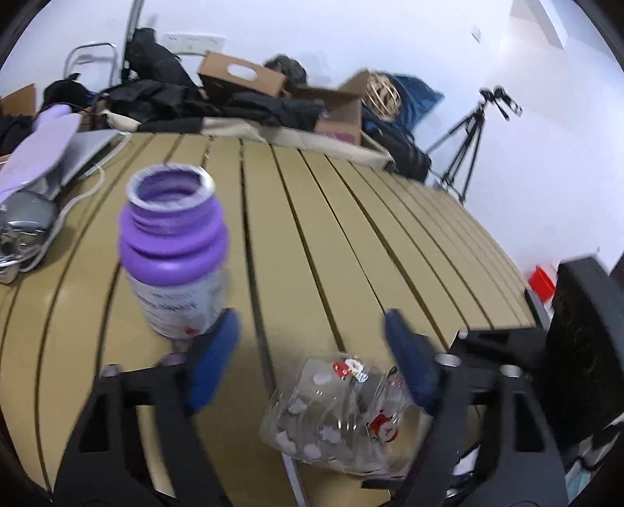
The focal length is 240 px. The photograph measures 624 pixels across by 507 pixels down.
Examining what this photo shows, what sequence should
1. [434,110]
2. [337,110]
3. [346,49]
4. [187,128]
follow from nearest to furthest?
[187,128], [337,110], [346,49], [434,110]

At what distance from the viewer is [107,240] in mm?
163

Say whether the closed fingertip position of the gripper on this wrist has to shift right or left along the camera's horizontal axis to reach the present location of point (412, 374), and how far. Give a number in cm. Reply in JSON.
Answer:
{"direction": "right", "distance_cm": 3.8}

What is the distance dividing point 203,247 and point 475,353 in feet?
0.578

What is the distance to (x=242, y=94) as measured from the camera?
41.0 cm

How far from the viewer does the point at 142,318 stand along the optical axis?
13.3 cm

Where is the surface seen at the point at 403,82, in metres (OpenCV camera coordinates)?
(0.385, -0.682, 0.759)

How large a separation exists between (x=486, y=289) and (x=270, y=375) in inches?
14.11

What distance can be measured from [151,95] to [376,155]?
1.920 ft

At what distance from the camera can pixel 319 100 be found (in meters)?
0.559

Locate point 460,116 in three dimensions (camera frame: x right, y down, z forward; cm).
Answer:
(87.3, -76.3, 103.0)

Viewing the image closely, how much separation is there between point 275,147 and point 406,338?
423mm

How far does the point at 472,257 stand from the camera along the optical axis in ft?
1.225

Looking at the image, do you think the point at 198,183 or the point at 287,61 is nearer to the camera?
the point at 198,183

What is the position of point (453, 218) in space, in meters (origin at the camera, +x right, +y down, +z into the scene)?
(0.334, -0.068, 0.484)

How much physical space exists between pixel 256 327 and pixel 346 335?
71 mm

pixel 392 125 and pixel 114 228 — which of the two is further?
pixel 392 125

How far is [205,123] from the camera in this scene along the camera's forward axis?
1.340 ft

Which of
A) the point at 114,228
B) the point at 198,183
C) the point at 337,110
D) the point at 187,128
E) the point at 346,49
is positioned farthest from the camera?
the point at 346,49

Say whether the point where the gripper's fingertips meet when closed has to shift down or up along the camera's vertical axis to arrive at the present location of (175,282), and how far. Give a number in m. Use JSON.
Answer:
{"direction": "up", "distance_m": 0.019}

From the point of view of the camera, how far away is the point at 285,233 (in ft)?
0.828

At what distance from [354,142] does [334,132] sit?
6.5 centimetres

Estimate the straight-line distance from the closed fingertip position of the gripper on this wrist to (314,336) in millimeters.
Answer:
54

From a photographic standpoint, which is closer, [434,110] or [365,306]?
[365,306]

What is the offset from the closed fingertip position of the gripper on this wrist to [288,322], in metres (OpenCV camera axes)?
(-0.016, 0.021, 0.045)

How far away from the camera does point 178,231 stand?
8.8 cm

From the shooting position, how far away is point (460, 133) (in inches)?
38.41
